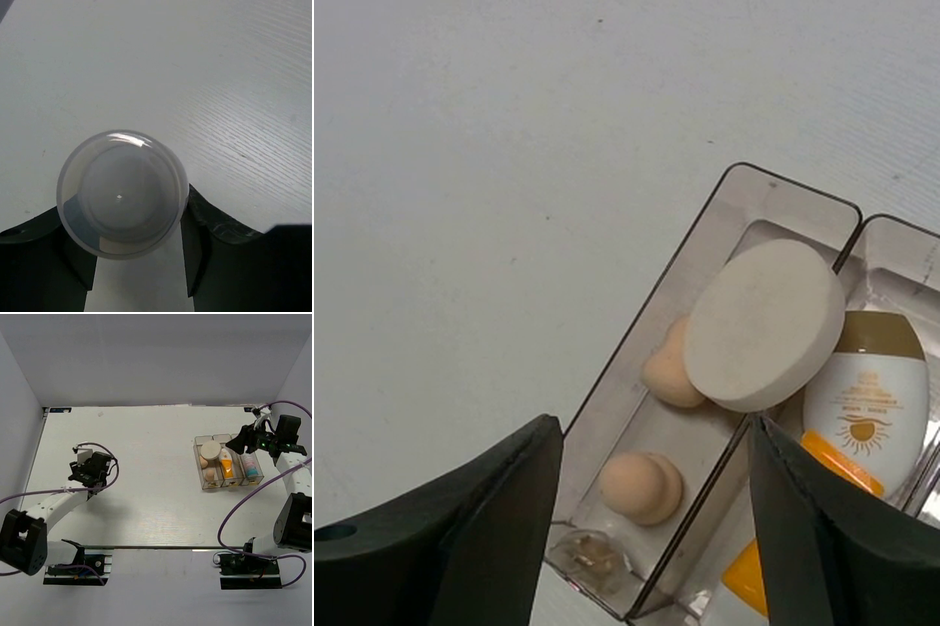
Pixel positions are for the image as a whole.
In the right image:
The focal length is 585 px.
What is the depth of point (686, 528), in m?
0.284
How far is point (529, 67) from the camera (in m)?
0.455
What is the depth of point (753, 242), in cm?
35.6
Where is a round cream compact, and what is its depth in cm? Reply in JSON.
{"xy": [765, 324], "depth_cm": 26.9}
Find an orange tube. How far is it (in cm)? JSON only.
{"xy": [747, 577], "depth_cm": 28.4}
